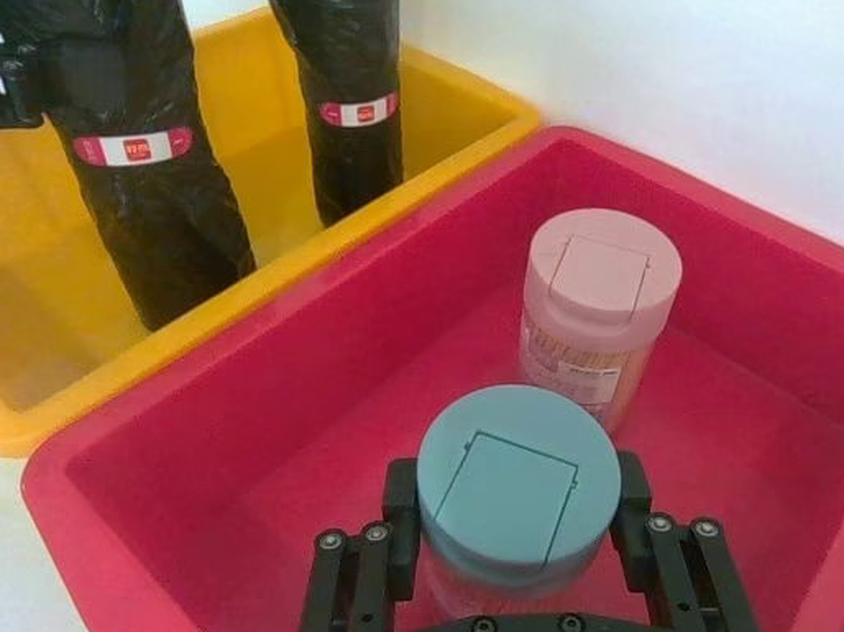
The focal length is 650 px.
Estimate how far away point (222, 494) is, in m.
0.221
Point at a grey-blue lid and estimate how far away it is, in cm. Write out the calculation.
Position in the image: (518, 493)
Opposite edges: (422, 441), (606, 533)
Apparent span = sqrt((606 - 422)^2 + (533 - 441)^2) = 206 px
Physical span ≈ 4.7 cm
Distance from the camera = focal length * physical span / apparent span = 650 * 4.7 / 206 = 14.8 cm
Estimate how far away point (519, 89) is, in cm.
30.4
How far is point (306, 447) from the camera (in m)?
0.245
